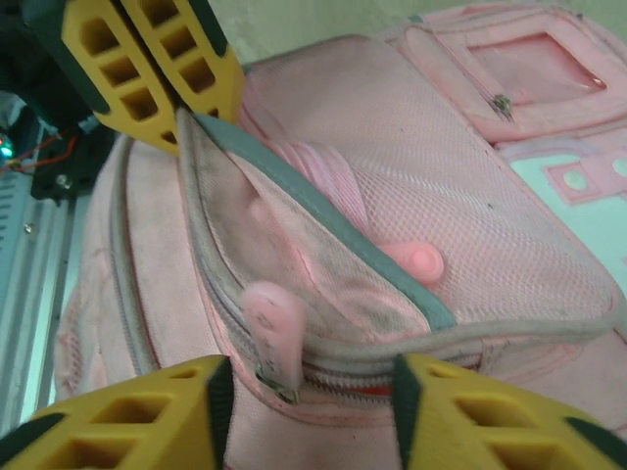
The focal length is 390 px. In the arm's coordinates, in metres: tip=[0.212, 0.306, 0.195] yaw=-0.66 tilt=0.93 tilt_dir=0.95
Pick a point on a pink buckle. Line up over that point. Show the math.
Pink buckle: at (593, 178)
Going straight down, the gripper lands at: (319, 385)
Gap right in the image: about 0.152 m
Gap up in the image: about 0.113 m
Image right, in the arm's axes = (cos(yaw), sin(yaw)) = (cos(-0.66), sin(-0.66)) = (0.790, -0.613)
Image up, in the arm's axes = (-sin(yaw), cos(yaw)) = (0.613, 0.790)
Move = gap right * image right + gap up * image up = 0.152 * (0.790, -0.613) + 0.113 * (0.613, 0.790) = (0.189, -0.004) m
Target = tip + move = (0.212, 0.306) + (0.189, -0.004) = (0.401, 0.302) m
Length of the move = sqrt(0.189^2 + (-0.004)^2) = 0.189 m
Lined up before moving (within 0.02 m)? 0.189 >= 0.02, so no
